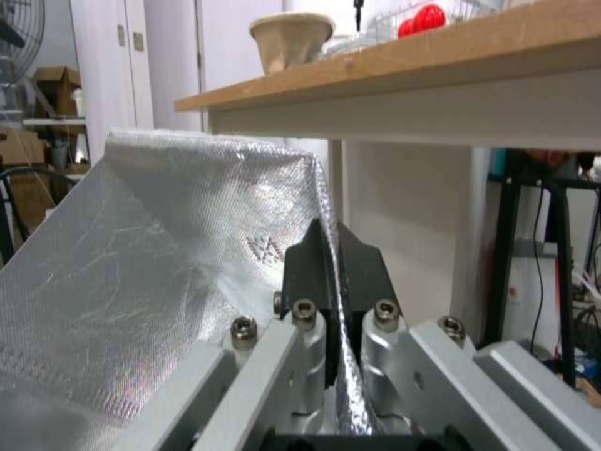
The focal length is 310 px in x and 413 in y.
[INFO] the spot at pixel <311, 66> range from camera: 348mm
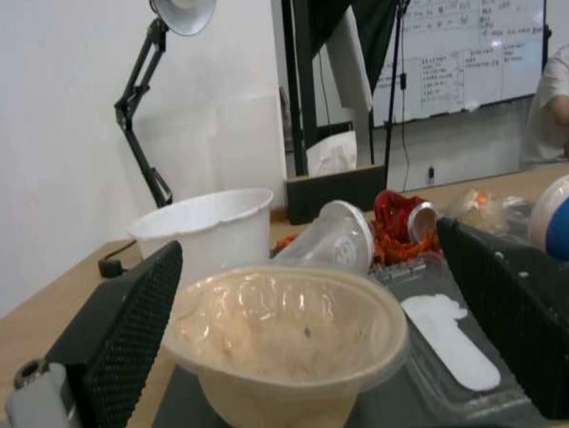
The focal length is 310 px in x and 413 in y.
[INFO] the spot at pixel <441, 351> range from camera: 279mm
